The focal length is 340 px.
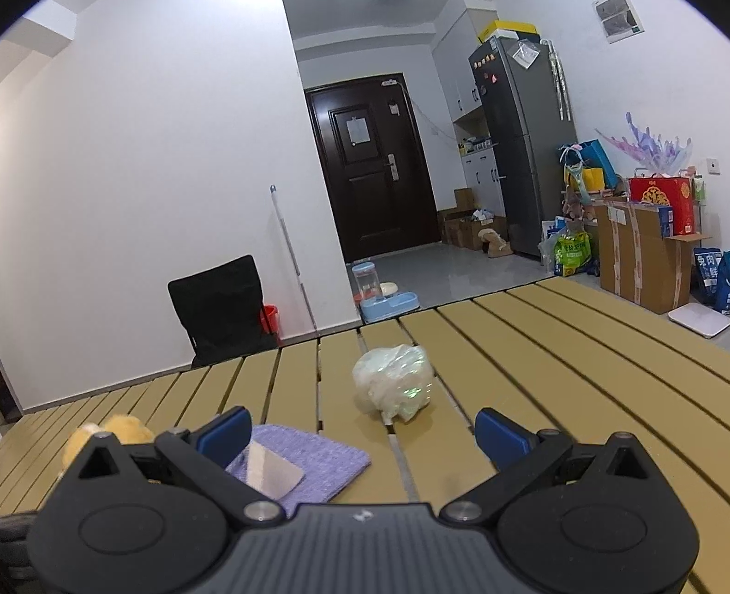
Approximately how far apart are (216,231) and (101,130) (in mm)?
1003

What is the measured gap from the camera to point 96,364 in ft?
5.382

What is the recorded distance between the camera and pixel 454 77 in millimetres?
3197

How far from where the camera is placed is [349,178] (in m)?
3.805

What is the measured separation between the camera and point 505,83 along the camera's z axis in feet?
6.692

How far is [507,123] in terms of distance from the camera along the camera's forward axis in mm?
2250

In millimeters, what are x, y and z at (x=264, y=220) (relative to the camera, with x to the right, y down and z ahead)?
(-487, -380, 1594)

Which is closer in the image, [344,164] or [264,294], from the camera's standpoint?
[264,294]

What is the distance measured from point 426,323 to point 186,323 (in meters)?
1.037

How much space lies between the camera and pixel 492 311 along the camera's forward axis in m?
0.447

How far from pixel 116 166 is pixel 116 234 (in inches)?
14.92

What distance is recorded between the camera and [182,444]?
7.4 centimetres

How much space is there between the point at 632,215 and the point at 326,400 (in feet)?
5.589

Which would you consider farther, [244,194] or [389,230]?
[389,230]

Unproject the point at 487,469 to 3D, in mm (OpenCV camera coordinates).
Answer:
(81, 112, 195)

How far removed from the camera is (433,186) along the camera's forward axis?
3910mm

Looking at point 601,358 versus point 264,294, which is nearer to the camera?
point 601,358

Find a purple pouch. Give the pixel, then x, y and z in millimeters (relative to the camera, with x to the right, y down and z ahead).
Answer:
[313, 463], at (-39, 123, 233)

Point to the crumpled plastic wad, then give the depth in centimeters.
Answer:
(394, 382), 25.3 centimeters
